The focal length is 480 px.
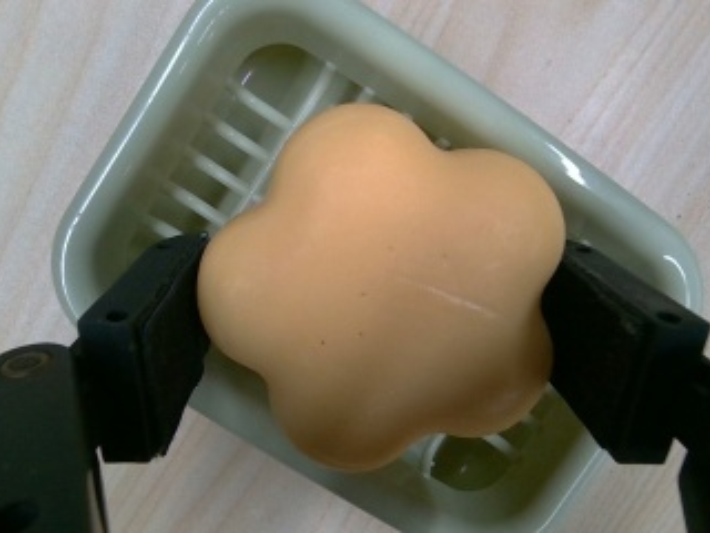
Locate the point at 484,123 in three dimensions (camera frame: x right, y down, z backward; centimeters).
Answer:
(2.6, -2.8, -9.7)

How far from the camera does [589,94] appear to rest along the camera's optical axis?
0.425 feet

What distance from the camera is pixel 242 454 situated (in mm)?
131

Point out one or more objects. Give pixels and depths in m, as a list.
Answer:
- pale green slatted soap dish (103,223): 0.094 m
- flower-shaped orange soap (380,285): 0.077 m

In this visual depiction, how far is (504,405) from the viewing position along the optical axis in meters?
0.085

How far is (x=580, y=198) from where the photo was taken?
100mm

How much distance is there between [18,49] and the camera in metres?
0.117

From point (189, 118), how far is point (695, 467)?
0.107m

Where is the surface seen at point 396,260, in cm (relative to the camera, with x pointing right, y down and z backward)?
(0.6, -0.1, -7.7)

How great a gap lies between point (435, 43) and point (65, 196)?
10.4cm

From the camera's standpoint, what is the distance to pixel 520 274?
0.262 feet

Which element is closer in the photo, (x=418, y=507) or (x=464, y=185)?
(x=464, y=185)

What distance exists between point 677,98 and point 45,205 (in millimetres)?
169

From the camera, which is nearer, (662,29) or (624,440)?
(624,440)

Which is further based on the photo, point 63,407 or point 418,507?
point 418,507

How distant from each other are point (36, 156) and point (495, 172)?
0.369 ft

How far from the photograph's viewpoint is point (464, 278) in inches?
3.10

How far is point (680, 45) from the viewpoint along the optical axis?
0.130m
